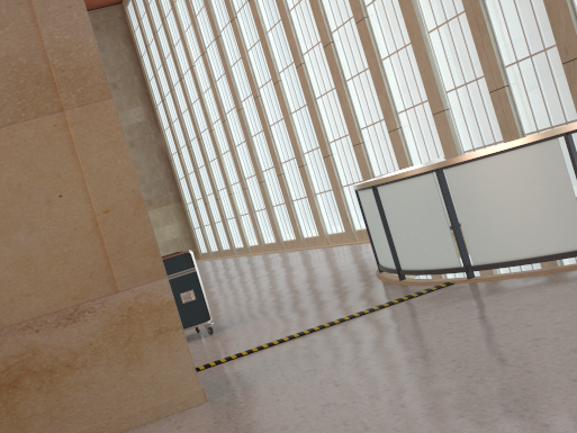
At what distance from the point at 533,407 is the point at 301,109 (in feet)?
104

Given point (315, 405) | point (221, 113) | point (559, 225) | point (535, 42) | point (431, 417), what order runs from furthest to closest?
point (221, 113), point (535, 42), point (559, 225), point (315, 405), point (431, 417)

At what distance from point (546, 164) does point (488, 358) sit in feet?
14.6

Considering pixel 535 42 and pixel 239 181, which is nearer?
pixel 535 42

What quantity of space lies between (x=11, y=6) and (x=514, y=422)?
7041 millimetres

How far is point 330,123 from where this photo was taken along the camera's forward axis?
3584cm

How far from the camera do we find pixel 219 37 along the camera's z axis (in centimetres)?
4581

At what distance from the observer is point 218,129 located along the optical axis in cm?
5143

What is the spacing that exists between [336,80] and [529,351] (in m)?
25.6

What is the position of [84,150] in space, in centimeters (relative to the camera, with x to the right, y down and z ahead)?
(-222, -72, 1082)

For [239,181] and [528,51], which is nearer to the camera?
[528,51]

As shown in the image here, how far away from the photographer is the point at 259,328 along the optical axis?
53.0ft

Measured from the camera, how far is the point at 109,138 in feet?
35.8

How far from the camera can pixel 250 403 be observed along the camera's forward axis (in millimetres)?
10205

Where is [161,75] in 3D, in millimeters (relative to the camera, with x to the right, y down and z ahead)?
(-7812, -8634, 60960)

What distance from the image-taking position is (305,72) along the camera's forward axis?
1434 inches

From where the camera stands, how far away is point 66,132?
35.5 feet

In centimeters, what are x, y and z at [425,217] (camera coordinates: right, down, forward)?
(207, 2, 1507)

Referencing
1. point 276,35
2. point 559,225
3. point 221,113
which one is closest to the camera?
point 559,225

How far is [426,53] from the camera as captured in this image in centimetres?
2698

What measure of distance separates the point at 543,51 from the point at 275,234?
25.7 meters

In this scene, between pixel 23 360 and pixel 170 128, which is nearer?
pixel 23 360

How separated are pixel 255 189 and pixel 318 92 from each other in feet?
41.3
